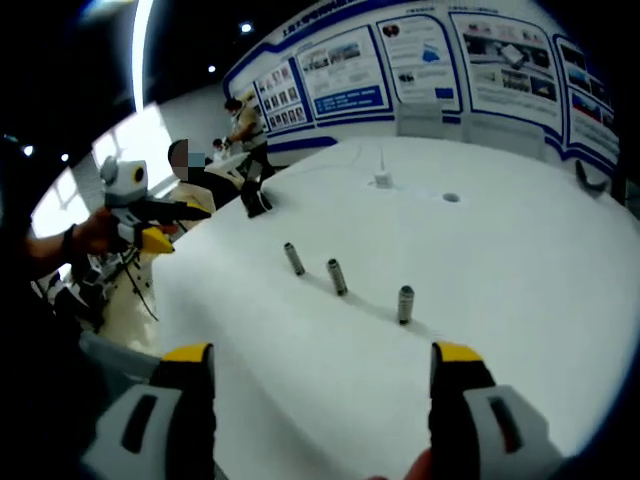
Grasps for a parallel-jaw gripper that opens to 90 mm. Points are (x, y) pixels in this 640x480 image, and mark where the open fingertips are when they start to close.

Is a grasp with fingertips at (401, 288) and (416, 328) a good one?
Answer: Yes

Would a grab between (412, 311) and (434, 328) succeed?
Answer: No

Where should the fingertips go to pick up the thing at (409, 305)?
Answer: [[395, 299], [415, 317]]

